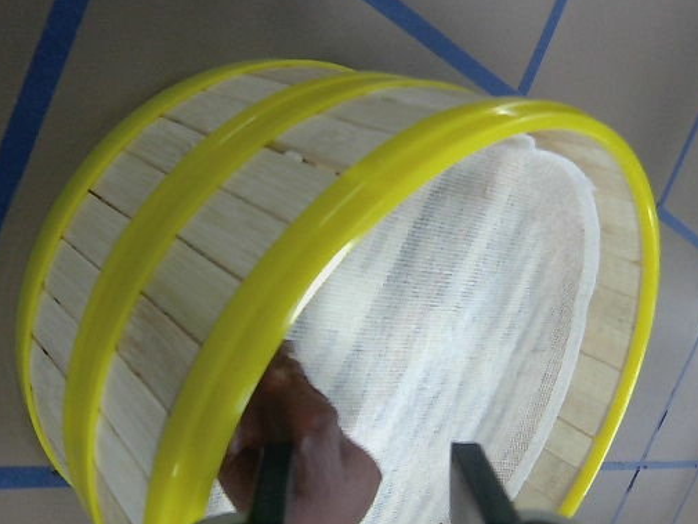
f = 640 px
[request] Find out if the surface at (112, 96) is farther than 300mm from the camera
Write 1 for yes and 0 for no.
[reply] 0
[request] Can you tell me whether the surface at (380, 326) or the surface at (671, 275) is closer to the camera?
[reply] the surface at (380, 326)
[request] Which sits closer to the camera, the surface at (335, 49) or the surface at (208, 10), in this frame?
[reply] the surface at (208, 10)
